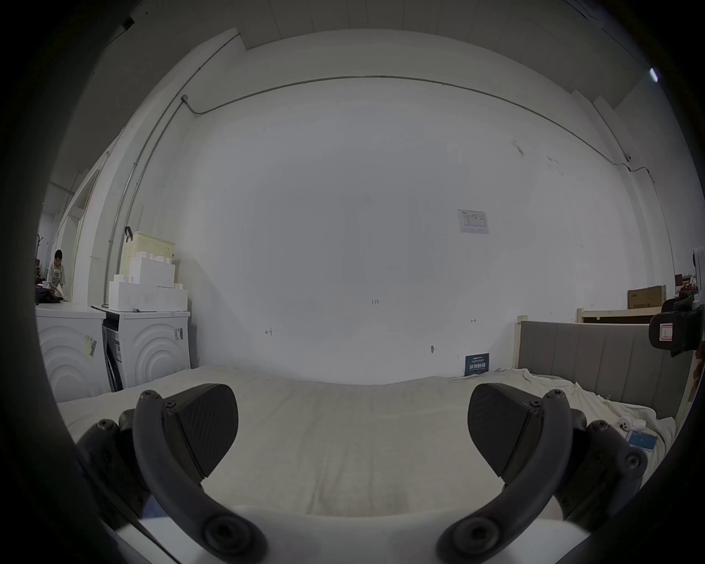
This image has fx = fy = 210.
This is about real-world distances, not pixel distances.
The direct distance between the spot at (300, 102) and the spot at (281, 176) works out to 3 feet.
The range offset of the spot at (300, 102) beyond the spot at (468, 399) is 2 feet.
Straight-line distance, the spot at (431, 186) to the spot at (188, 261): 6 feet.
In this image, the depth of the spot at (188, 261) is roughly 4 feet.
